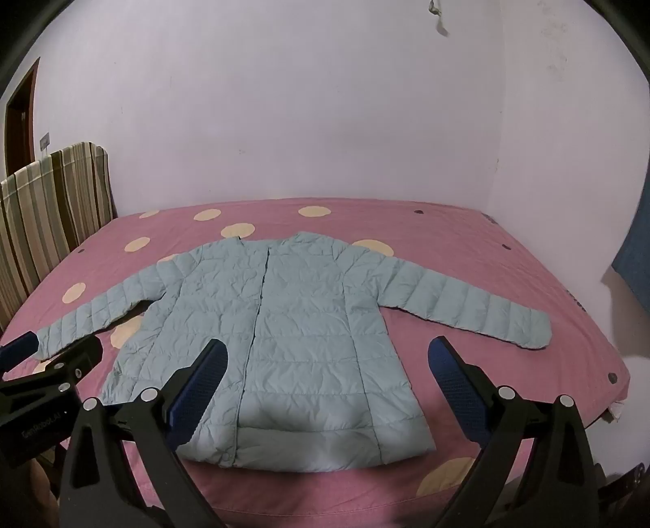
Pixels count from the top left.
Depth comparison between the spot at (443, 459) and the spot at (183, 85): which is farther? The spot at (183, 85)
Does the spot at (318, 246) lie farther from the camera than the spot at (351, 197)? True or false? False
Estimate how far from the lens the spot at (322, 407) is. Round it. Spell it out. Twenty-six centimetres
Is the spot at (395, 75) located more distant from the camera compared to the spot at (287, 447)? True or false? True
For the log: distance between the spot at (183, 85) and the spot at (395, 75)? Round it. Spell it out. Eighty centimetres
